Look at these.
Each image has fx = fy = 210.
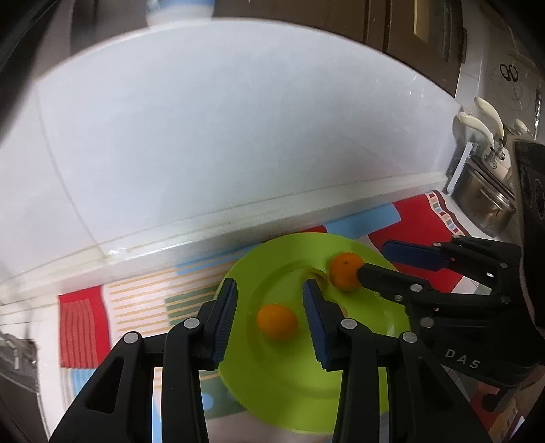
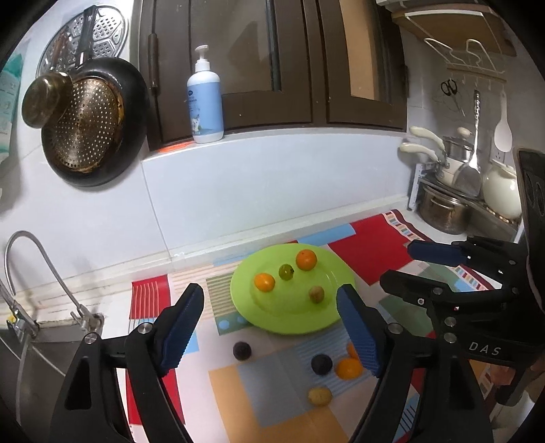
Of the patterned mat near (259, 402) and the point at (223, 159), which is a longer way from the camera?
point at (223, 159)
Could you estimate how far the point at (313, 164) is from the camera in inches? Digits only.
16.3
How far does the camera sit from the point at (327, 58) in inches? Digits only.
14.1
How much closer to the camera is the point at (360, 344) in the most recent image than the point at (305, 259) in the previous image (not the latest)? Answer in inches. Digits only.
6.3
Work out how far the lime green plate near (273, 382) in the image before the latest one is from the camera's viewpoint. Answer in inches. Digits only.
5.6
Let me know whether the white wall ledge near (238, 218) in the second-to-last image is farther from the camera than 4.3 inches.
yep
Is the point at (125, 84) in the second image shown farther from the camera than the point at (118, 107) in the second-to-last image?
yep
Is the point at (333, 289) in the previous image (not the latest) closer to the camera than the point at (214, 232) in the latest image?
yep
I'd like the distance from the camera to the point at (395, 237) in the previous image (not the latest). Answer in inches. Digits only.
11.0
